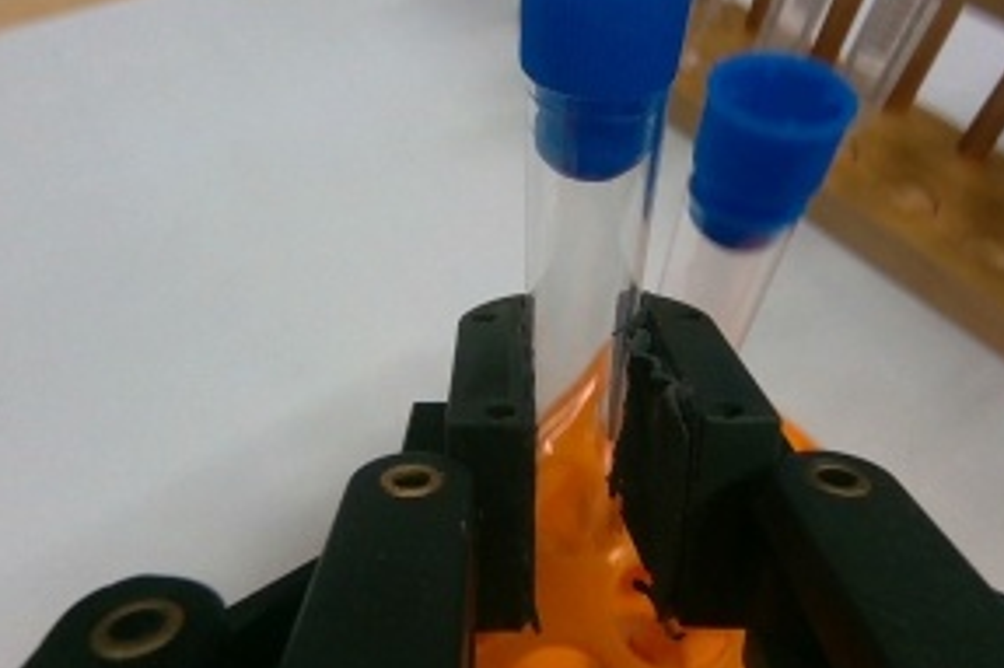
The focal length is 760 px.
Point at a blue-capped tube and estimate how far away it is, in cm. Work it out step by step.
Pixel: (781, 103)
Opposite edges: (687, 297), (800, 57)
Apparent size = sqrt((800 - 687)**2 + (297 - 57)**2) = 265 px
Actual size ~ 3.0 cm
Depth = focal length * actual size / apparent size = 760 * 3.0 / 265 = 8.6 cm
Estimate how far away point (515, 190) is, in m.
0.245
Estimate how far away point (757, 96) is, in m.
0.084
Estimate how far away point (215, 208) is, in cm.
23.2
